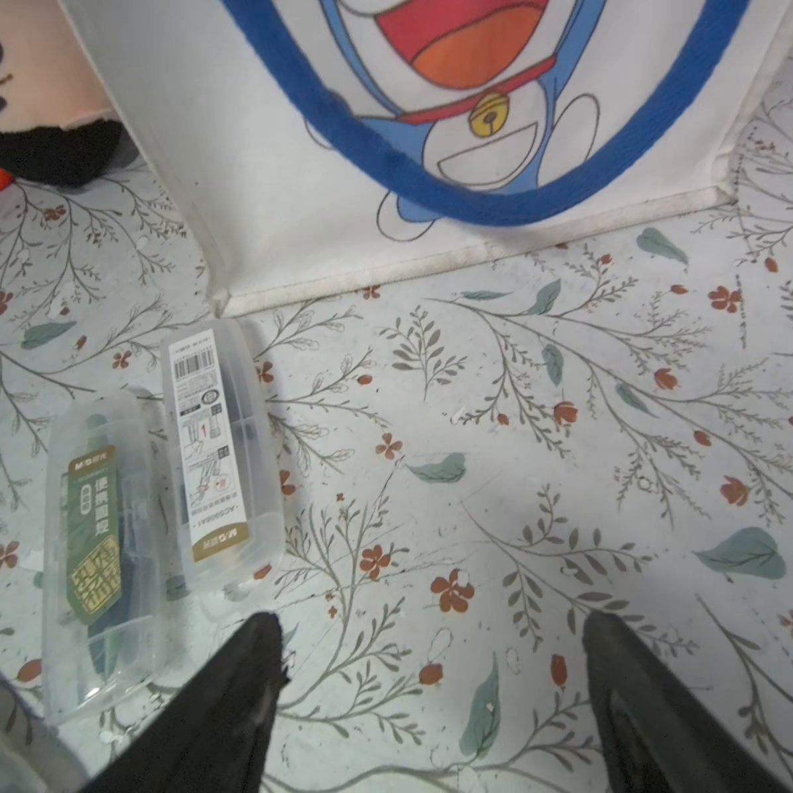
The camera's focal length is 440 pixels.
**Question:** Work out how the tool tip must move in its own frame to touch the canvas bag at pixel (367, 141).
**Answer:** left: 3.0 cm / up: 9.1 cm / forward: 15.0 cm

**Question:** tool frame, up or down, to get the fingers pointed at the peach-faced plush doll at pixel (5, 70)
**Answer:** up

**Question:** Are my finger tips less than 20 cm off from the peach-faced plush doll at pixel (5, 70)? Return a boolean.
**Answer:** false

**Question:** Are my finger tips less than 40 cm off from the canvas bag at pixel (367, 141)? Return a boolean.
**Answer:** true

